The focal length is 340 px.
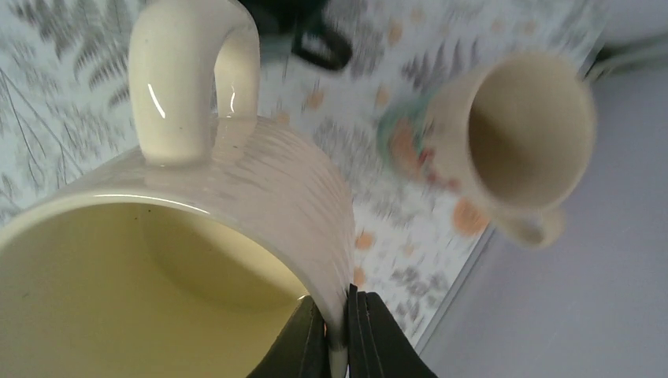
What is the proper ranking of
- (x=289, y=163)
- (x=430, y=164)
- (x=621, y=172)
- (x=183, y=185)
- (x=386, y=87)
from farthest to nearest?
(x=621, y=172) → (x=386, y=87) → (x=430, y=164) → (x=289, y=163) → (x=183, y=185)

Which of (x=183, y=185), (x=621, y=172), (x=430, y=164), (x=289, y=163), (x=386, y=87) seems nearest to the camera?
(x=183, y=185)

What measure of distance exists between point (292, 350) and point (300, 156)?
6.4cm

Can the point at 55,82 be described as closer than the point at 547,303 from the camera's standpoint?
Yes

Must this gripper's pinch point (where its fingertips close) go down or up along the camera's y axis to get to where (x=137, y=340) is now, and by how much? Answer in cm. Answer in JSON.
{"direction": "down", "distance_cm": 2.3}

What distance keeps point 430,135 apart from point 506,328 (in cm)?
25.3

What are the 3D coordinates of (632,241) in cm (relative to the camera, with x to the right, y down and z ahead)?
(25.9, 4.3, 29.3)

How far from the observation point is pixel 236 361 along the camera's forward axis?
13.8cm

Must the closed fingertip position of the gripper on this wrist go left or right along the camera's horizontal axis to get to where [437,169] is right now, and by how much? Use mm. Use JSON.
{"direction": "right", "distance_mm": 62}

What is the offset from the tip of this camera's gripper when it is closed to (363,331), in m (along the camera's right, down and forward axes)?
(0.004, -0.005, -0.024)

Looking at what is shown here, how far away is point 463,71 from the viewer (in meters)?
0.327

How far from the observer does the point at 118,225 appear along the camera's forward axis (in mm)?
126

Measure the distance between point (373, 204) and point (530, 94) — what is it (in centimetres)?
15.4

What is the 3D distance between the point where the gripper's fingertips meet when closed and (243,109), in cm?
7.8

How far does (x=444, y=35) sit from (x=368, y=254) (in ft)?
0.715

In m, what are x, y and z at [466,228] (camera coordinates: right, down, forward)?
(0.135, 0.038, 0.348)

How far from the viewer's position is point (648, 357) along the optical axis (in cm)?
24.5

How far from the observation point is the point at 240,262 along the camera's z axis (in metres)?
0.151

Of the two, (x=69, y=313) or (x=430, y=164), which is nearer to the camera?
(x=69, y=313)

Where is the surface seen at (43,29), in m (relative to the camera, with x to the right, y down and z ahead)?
(-0.200, -0.112, 0.230)

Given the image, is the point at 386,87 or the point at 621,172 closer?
the point at 386,87

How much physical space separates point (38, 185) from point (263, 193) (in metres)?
0.252

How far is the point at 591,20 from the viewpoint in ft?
1.191

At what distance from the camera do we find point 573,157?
0.205m

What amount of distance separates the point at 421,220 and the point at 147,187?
0.292 m

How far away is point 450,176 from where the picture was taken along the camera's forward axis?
0.654ft

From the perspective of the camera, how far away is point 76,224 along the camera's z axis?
10.3cm
